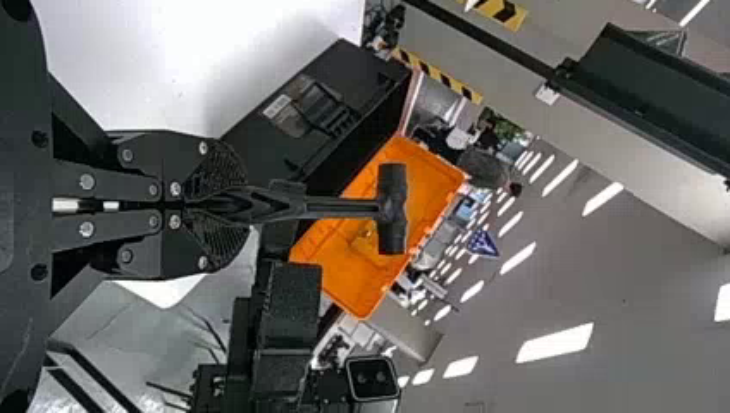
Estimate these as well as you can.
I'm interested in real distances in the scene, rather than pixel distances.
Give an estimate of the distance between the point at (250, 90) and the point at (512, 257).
7.08 m.
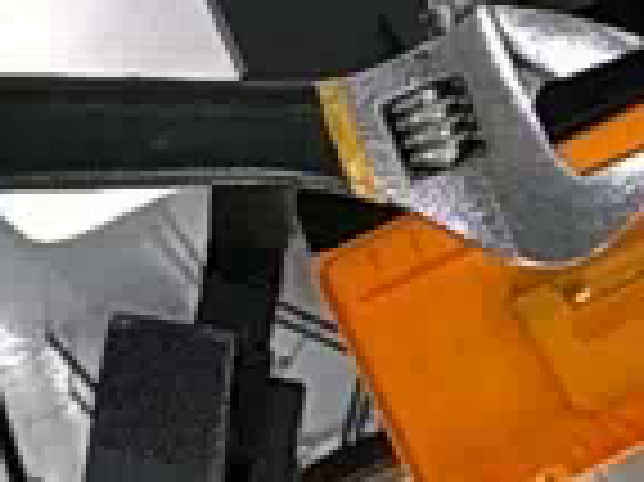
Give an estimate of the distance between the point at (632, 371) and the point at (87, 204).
0.40 m.
